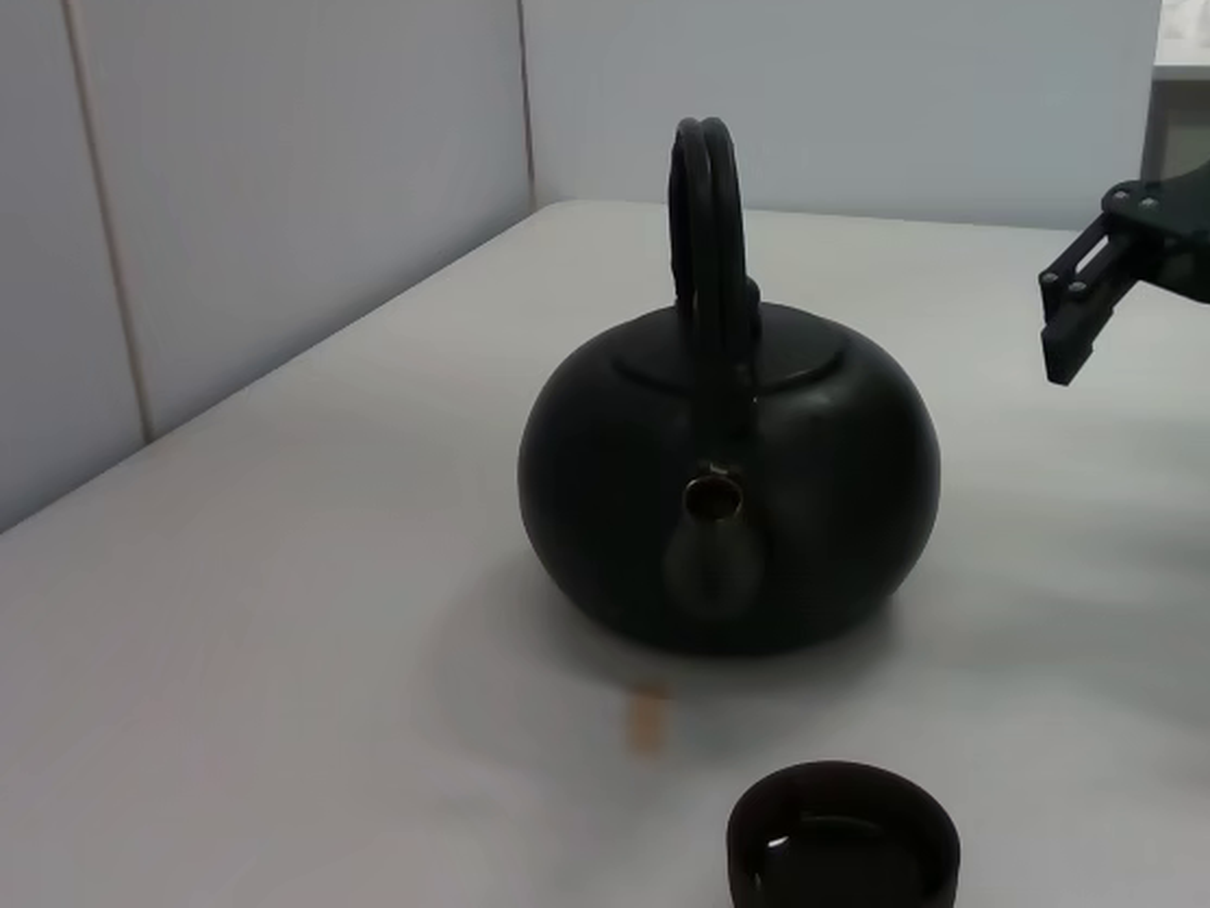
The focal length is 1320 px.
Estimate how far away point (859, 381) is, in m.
0.39
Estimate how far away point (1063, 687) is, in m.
0.39
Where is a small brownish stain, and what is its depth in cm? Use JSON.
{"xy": [644, 720], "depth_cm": 38.2}
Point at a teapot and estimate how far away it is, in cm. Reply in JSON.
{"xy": [733, 500], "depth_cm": 36.2}
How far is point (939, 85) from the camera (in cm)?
82.9
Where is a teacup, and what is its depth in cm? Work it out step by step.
Position in the image: (843, 839)
Endpoints: (726, 834), (956, 834)
Span in the image = 956 − 726 = 230 px
Physical span ≈ 5.1 cm
Distance from the camera = focal length × physical span ÷ span in the image = 1320 × 5.1 ÷ 230 = 29.3 cm
